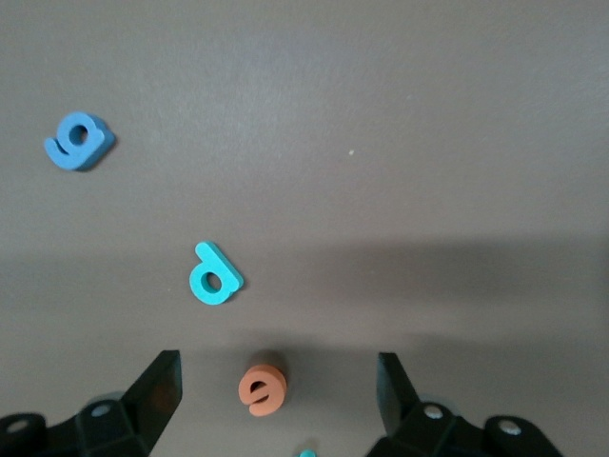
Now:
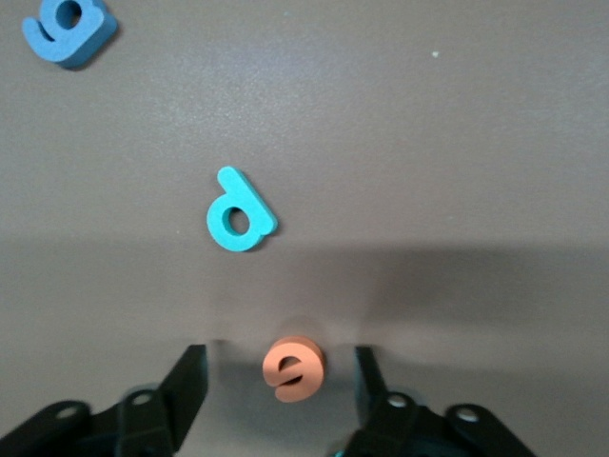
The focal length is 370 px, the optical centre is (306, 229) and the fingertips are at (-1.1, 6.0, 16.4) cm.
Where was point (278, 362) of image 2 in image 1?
[250, 386]
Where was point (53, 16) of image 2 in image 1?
[67, 136]
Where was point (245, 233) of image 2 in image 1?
[218, 291]
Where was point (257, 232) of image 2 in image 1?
[227, 290]
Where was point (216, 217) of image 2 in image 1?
[196, 280]
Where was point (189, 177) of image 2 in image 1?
[174, 249]
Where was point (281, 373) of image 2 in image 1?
[252, 394]
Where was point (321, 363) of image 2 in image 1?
[282, 384]
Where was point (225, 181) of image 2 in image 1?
[201, 253]
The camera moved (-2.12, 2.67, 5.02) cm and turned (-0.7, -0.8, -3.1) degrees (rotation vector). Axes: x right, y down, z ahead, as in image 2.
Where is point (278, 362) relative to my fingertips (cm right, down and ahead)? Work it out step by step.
Match in image 1: (250, 386)
Lens distortion: small
Corrected for the turn = (250, 386) rotated by (0.7, 0.8, 3.1) degrees = (247, 377)
Parallax in x = 247 − 278 = -31 px
Pixels from centre = 247 − 306 = -59 px
Depth = (focal length × move right − pixels from centre × move ahead) / parallax = (370 × (-2.12) − (-59) × 5.02) / (-31) = (-784.4 − (-296.18)) / (-31) = -488.22 / (-31) = 15.7 cm
Right of the camera = (x − centre x) × depth / focal length = (278 − 306) × 15.7 / 370 = -1.2 cm
Down from the camera = (y − centre y) × depth / focal length = (362 − 229) × 15.7 / 370 = 5.6 cm
From the fingertips = (right, down, depth) − fingertips = (-1.2, 5.6, 15.7) − (-1.1, 6.0, 16.4) = (-0.1, -0.4, -0.7) cm
Between the fingers? yes
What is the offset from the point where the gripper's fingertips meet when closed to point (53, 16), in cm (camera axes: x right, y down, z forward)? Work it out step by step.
Match in image 1: (67, 136)
Lens distortion: small
Corrected for the turn = (67, 136) rotated by (0.7, 0.8, 3.1) degrees = (79, 119)
Parallax in y = 119 − 16 = 103 px
Pixels from centre = 119 − 229 = -110 px
Depth = (focal length × move down − pixels from centre × move ahead) / parallax = (370 × 2.67 − (-110) × 5.02) / 103 = (987.9 − (-552.2)) / 103 = 1540.1 / 103 = 15.0 cm
Right of the camera ≈ -10.4 cm
Down from the camera ≈ -8.8 cm
From the fingertips = (right, down, depth) − fingertips = (-10.4, -8.8, 15.0) − (-1.1, 6.0, 16.4) = (-9.3, -14.8, -1.4) cm
Between the fingers? no
